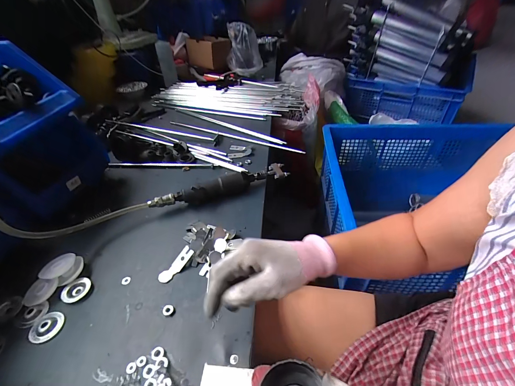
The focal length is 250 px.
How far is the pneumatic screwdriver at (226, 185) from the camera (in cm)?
51.8
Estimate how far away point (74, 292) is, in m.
0.373
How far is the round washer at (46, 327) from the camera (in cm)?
33.5
